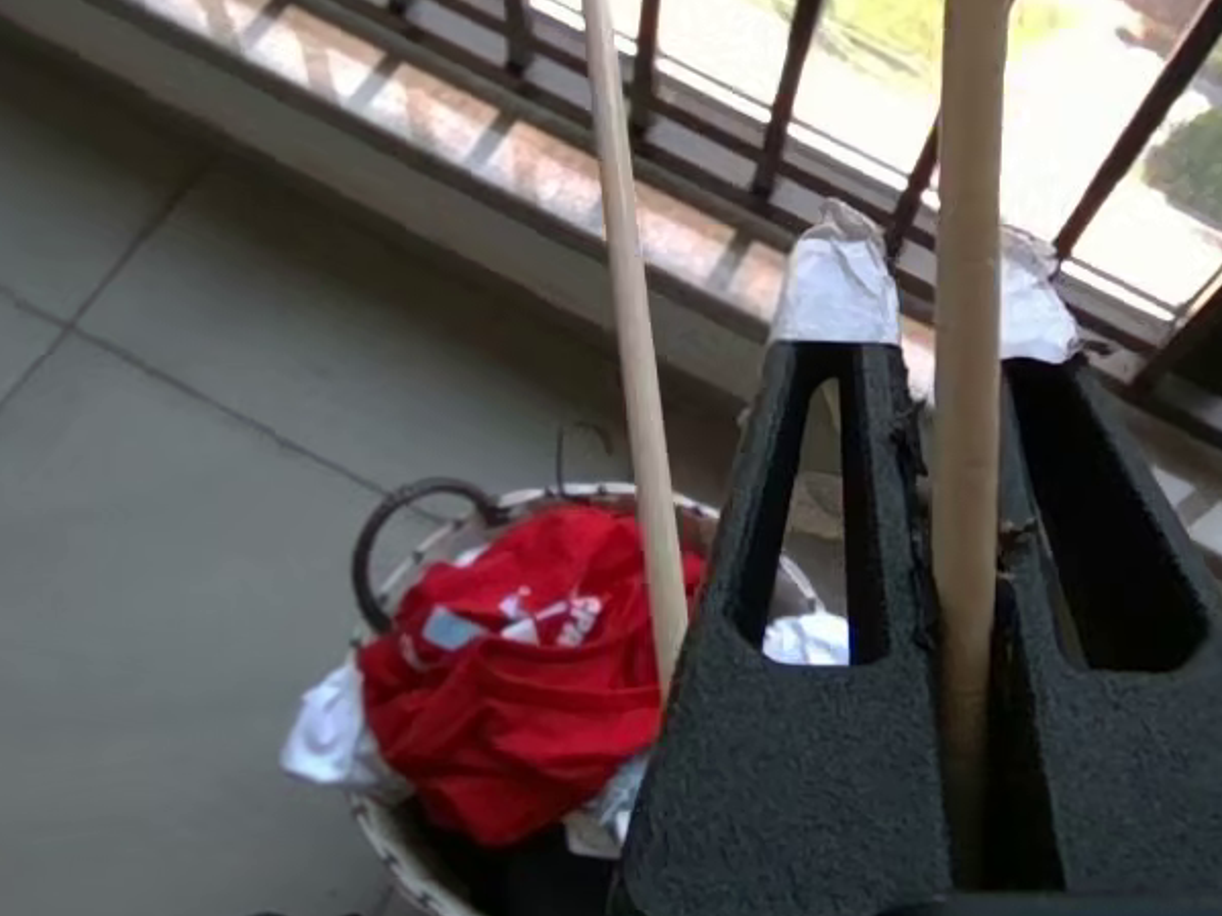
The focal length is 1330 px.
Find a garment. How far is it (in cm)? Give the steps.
Position in the image: (513, 686)
Edge pixels: (469, 562), (589, 796)
Size in pixels = √((589 - 469)² + (796 - 562)²) = 263 px
True size ≈ 17.9 cm
Depth = focal length × true size / size in pixels = 1330 × 17.9 / 263 = 90.5 cm
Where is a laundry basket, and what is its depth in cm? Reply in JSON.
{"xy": [394, 833], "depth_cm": 92.9}
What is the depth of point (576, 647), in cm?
91.6
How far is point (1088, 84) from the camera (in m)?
0.95
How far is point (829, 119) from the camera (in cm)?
113.4
